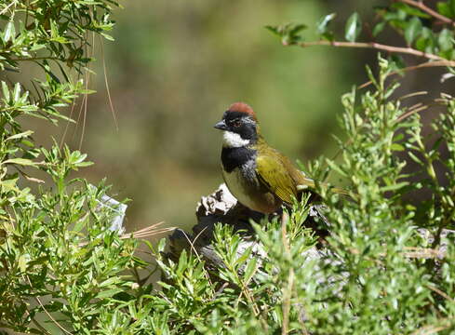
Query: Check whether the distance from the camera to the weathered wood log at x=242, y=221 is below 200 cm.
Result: yes
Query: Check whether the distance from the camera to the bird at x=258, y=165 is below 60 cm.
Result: no
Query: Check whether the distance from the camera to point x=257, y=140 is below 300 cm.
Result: yes
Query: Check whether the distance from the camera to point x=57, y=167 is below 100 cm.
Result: yes
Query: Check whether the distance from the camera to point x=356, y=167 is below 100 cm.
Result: yes
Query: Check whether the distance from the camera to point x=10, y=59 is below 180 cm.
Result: yes
